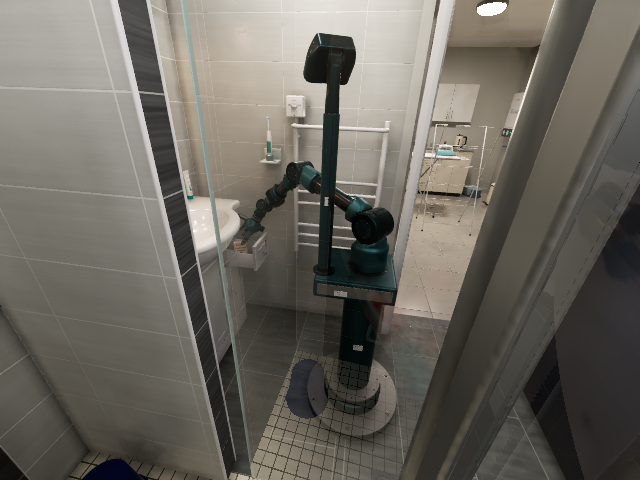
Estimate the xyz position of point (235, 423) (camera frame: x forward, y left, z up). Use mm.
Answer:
(1291, 411, -894)

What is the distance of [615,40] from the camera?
0.04 meters

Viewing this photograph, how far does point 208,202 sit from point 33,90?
990 mm

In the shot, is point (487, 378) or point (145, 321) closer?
point (487, 378)

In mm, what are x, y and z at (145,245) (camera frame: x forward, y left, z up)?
(622, 409, -13)

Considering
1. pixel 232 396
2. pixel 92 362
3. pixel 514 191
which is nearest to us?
pixel 514 191

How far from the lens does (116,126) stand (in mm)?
508

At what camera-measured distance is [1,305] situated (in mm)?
817

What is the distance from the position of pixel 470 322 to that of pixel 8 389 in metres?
1.39

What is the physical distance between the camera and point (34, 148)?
22.00 inches

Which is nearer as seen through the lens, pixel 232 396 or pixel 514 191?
pixel 514 191

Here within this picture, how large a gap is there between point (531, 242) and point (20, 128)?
0.85m

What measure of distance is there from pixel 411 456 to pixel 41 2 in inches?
30.20

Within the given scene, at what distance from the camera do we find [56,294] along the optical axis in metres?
0.75

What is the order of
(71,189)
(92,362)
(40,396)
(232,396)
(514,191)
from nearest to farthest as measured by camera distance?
(514,191)
(71,189)
(92,362)
(40,396)
(232,396)

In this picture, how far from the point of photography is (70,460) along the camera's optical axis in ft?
3.57

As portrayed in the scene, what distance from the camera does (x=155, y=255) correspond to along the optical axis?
630 millimetres

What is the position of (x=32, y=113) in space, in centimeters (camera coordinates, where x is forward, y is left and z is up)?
(52.5, 57.0, 25.1)

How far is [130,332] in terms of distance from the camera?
77.0 centimetres

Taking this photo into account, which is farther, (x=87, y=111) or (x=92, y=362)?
(x=92, y=362)

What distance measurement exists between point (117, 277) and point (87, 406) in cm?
71.8

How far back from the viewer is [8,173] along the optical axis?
0.60m

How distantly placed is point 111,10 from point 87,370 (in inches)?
40.86
